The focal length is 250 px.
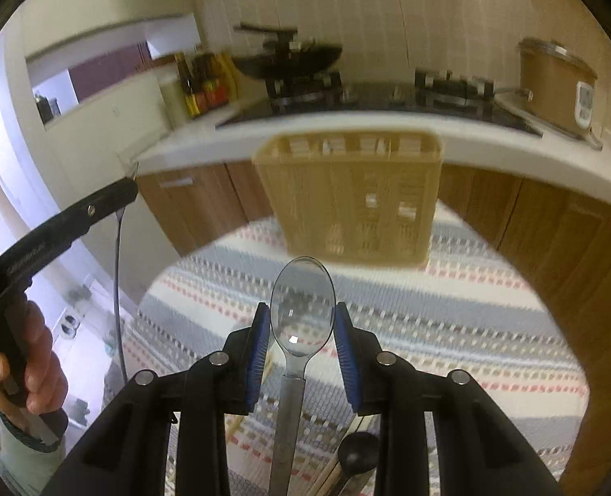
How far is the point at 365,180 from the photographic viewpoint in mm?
216

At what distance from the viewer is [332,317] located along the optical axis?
0.121 m

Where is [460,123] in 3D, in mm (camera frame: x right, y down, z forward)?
(266, -215, 332)

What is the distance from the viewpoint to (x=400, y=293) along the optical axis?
263 millimetres

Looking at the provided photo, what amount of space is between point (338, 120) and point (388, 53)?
0.583 meters

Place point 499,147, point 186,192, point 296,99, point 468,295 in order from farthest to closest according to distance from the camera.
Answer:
point 186,192 → point 296,99 → point 499,147 → point 468,295

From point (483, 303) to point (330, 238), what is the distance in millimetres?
196

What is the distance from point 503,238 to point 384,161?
413 millimetres

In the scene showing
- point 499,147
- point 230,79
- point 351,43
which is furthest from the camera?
point 230,79

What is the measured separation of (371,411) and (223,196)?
1.953ft

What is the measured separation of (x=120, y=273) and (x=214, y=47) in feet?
3.240

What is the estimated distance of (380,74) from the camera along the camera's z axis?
28.47 inches

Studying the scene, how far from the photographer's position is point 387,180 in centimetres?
20.9

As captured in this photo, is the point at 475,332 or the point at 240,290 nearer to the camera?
the point at 475,332

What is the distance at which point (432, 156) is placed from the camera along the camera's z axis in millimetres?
180

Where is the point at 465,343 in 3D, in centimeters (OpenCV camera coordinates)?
(16.0, 9.5, 20.1)

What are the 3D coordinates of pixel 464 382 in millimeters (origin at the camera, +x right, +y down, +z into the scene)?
(53, 44, 62)

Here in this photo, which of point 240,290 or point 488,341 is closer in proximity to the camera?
point 488,341

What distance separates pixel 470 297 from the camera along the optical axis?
233 millimetres

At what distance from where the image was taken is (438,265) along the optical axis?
274mm

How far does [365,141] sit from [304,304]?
20.8cm

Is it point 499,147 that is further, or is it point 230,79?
point 230,79

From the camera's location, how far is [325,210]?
0.851ft
